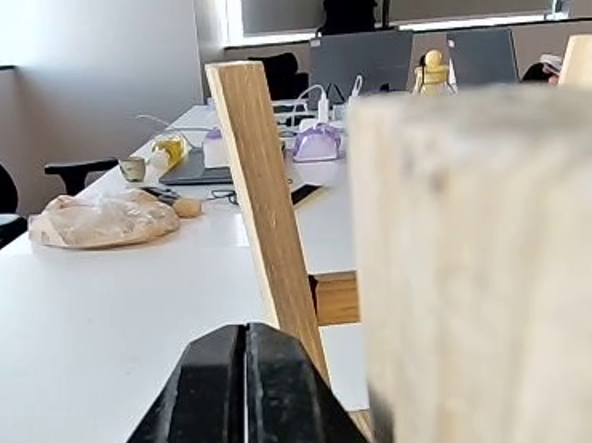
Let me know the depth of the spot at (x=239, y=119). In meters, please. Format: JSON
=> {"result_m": 0.162}
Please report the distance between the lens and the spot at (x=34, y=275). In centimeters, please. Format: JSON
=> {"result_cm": 56.1}
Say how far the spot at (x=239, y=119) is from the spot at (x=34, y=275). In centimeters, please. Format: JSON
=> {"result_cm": 50.9}
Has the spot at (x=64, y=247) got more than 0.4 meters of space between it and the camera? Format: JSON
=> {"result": true}
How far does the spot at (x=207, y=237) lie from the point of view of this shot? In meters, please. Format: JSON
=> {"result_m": 0.675}
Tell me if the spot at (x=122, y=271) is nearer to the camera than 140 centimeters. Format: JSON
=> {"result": true}
